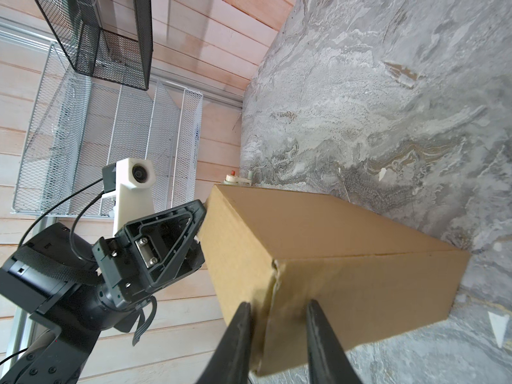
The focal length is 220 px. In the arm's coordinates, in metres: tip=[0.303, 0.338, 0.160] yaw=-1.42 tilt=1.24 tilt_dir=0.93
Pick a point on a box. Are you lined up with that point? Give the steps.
Box: pixel (318, 235)
Where the gripper would land, going straight down: (403, 295)
Gap right in the image ~ -0.003 m
Gap up in the image ~ 0.033 m
Image right, in the arm's axes = (cos(yaw), sin(yaw)) = (cos(-1.42), sin(-1.42)) = (0.150, -0.989)
Image up, in the arm's axes = (-sin(yaw), cos(yaw)) = (0.989, 0.150)
Move = gap right * image right + gap up * image up = -0.003 * (0.150, -0.989) + 0.033 * (0.989, 0.150) = (0.032, 0.008) m
Target = tip + move = (0.303, 0.338) + (0.032, 0.008) = (0.335, 0.346) m
Length of the move = sqrt(0.032**2 + 0.008**2) = 0.033 m
Lined up (within 0.02 m)? 0.033 >= 0.02, so no
